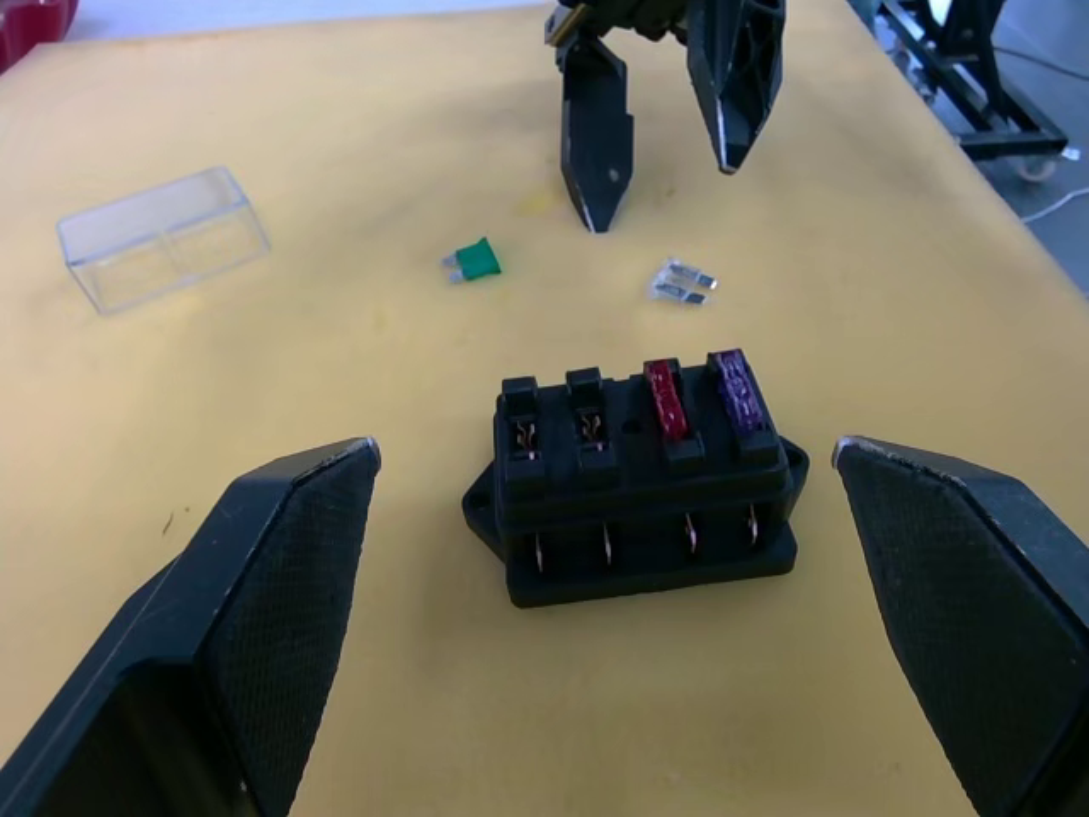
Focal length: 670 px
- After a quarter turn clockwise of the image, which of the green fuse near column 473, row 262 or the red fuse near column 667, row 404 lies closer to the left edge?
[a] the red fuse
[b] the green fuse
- [a] the red fuse
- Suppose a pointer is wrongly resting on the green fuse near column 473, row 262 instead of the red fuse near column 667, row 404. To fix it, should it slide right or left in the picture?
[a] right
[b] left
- [a] right
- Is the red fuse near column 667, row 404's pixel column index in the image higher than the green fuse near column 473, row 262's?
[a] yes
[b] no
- [a] yes
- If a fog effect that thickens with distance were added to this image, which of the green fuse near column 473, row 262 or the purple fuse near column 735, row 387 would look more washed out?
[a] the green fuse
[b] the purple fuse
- [a] the green fuse
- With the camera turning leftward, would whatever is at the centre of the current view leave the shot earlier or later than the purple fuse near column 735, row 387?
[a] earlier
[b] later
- [b] later
